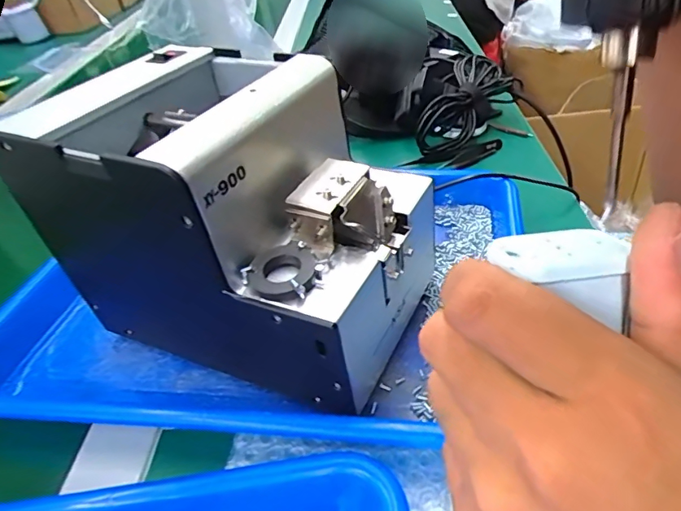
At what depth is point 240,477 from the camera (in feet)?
0.711

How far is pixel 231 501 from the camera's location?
0.216 meters

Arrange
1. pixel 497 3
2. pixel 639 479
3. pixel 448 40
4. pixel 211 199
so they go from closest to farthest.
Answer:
pixel 639 479
pixel 211 199
pixel 448 40
pixel 497 3

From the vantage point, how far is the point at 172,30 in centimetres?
41.5

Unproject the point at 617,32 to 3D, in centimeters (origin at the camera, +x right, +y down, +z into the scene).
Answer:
(6.7, -5.4, 11.1)

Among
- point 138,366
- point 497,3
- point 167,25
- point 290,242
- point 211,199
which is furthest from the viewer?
point 497,3

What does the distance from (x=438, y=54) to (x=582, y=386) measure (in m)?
0.534

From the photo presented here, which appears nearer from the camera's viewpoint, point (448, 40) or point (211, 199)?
point (211, 199)

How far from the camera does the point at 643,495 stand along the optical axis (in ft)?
0.321

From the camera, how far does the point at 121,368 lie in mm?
306

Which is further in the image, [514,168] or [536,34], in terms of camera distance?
[536,34]

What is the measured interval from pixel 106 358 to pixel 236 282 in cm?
14.1

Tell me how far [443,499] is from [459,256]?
0.571 ft

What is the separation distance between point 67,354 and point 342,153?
0.214 meters

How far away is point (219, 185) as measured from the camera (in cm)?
20.1

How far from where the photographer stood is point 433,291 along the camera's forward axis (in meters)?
0.316

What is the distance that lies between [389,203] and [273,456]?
142 mm

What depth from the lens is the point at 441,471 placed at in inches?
8.86

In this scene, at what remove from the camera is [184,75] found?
0.277m

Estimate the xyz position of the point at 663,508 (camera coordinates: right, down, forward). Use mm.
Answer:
(70, 55, 97)

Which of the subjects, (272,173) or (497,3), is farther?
(497,3)

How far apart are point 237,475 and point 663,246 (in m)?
0.191

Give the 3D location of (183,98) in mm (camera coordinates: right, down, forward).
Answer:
(-88, -89, 284)
